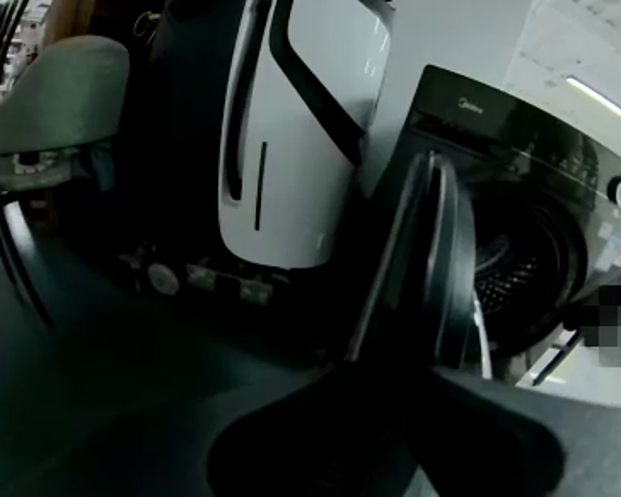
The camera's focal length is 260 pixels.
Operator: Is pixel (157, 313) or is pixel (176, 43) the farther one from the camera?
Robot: pixel (157, 313)
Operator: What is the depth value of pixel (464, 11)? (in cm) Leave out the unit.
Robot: 111.4
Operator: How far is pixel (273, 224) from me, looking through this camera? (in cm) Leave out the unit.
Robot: 72.5
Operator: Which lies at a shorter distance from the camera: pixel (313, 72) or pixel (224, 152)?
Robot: pixel (313, 72)
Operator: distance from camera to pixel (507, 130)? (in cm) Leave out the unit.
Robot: 34.2
